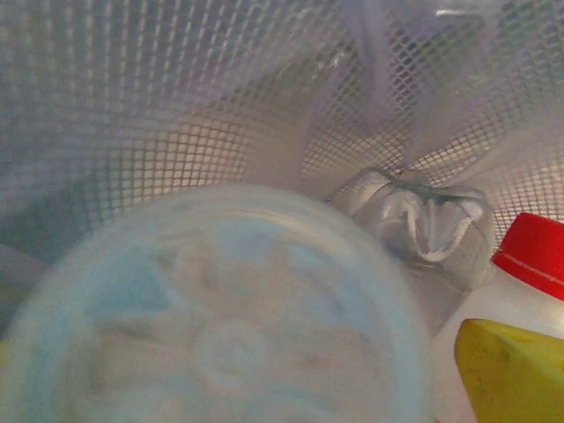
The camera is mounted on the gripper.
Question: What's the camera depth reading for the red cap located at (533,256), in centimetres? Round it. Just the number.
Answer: 9

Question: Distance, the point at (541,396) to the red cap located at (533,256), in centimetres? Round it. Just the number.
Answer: 4

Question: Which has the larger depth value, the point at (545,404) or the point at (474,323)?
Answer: point at (474,323)

